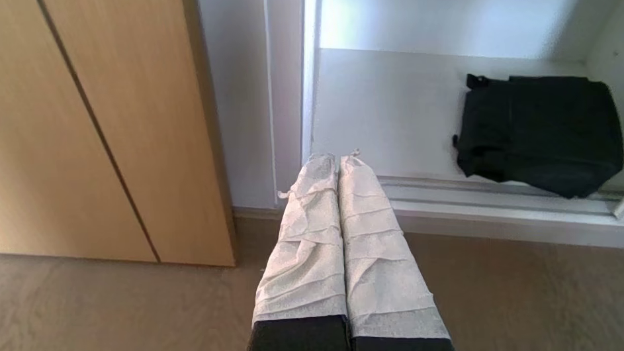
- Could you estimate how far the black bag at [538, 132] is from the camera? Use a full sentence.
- The distance between the lens and the black bag at [538, 132] is 37.0 in.
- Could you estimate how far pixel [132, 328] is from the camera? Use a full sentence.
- The distance between the lens and pixel [132, 328] is 30.6 in.
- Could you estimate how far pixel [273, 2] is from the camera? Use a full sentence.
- The distance between the lens and pixel [273, 2] is 22.9 in.
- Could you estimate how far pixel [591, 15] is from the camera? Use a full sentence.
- The distance between the lens and pixel [591, 15] is 45.9 in.
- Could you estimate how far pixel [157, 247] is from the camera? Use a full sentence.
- The distance between the lens and pixel [157, 247] is 31.8 in.
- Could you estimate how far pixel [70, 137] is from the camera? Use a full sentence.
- The distance between the lens and pixel [70, 137] is 23.4 in.
